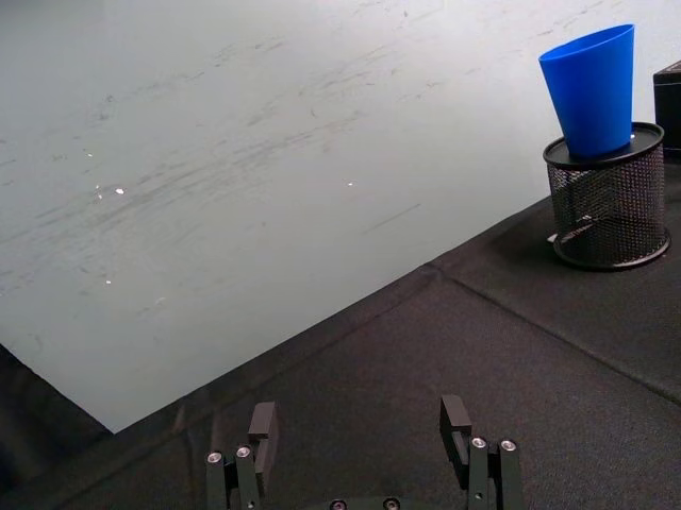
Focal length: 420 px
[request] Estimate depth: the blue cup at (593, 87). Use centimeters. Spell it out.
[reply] thirty centimetres
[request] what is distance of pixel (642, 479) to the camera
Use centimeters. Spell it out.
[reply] twenty-one centimetres
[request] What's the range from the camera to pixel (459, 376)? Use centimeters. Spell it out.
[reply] thirty-one centimetres
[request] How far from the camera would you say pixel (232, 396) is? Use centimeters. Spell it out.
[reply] thirty-nine centimetres
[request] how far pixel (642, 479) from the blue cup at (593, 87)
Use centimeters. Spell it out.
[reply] twenty-five centimetres
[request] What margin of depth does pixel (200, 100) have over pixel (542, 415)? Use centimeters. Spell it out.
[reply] thirty-four centimetres
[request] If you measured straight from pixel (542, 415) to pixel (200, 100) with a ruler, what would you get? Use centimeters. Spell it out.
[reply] fifty-seven centimetres
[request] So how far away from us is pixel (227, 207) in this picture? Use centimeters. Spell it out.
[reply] sixty-five centimetres
